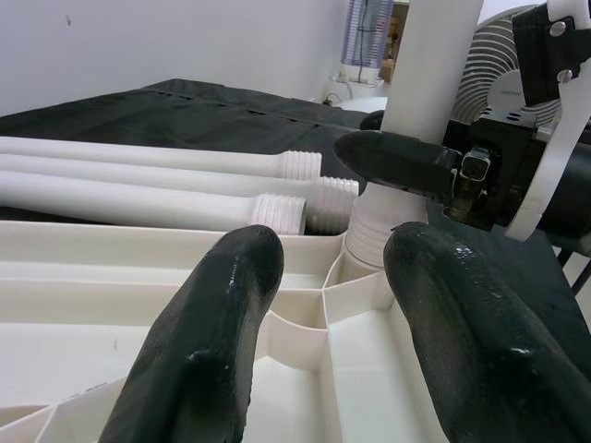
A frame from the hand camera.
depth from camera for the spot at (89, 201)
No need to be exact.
29 cm
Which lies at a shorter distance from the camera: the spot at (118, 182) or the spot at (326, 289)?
The spot at (326, 289)
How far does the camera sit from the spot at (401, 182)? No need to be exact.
19 cm
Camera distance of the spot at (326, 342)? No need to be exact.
18 cm
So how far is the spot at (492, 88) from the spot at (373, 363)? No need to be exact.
17 cm
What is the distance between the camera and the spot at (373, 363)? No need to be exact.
19 cm
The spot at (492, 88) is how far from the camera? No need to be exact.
21 cm
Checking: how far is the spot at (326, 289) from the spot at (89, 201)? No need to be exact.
20 cm
